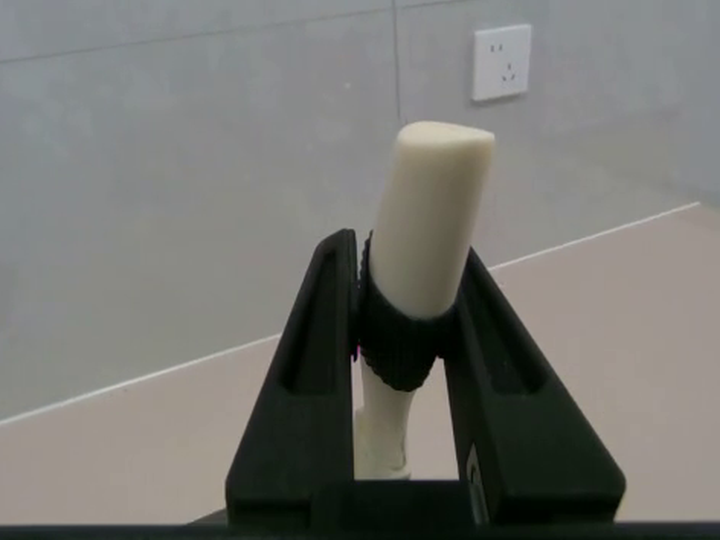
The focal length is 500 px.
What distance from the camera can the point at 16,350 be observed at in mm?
577

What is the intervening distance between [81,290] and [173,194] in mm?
156

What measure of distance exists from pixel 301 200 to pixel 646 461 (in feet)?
1.609

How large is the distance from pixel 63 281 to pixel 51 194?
103 millimetres

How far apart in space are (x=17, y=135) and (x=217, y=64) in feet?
0.682

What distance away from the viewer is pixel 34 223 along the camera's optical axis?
0.530 m

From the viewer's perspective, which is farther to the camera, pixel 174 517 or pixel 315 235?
pixel 315 235

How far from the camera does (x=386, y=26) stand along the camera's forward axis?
0.567 metres

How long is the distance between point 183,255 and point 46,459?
0.278 metres

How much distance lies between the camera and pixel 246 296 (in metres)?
0.681

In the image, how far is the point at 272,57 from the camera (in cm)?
54.5

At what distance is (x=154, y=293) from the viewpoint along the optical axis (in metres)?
0.622

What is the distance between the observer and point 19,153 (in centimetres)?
49.7

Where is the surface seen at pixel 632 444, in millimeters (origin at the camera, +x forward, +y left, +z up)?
(518, -286, -183)

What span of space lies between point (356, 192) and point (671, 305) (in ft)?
1.563

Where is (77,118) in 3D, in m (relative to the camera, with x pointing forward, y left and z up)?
(0.504, 0.286, 0.153)

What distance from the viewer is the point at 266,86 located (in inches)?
22.06

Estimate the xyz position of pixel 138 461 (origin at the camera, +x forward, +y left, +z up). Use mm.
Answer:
(552, 248, -214)

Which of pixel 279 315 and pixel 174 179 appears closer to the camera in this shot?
pixel 174 179

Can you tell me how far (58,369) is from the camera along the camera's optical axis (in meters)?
0.609
